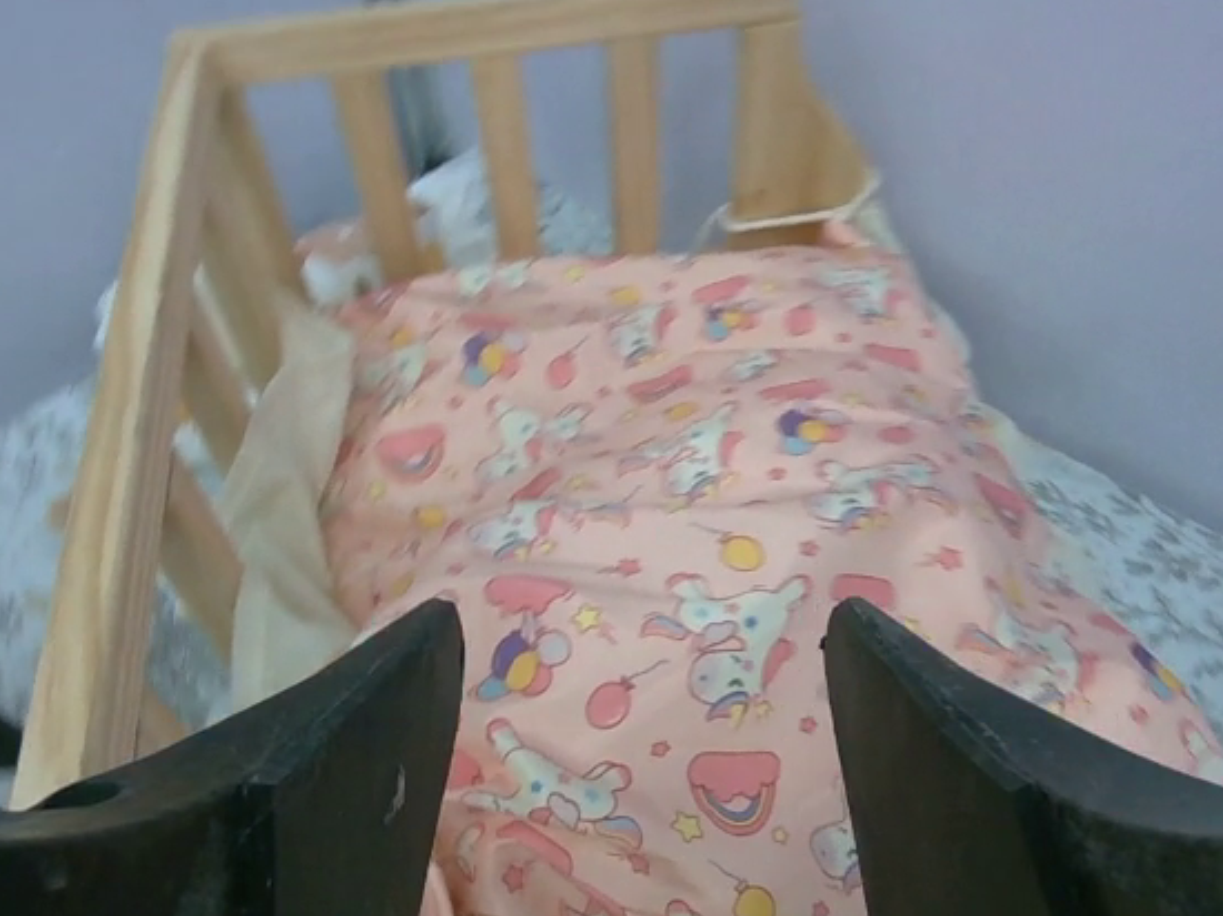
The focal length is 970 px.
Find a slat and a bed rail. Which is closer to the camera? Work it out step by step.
Slat: at (496, 70), depth ~ 49.2 cm
Bed rail: at (92, 692), depth ~ 23.9 cm
Compare the depths: 23.9 < 49.2
Answer: bed rail
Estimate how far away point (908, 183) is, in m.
0.625
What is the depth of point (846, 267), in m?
0.533
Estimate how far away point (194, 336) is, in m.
0.365
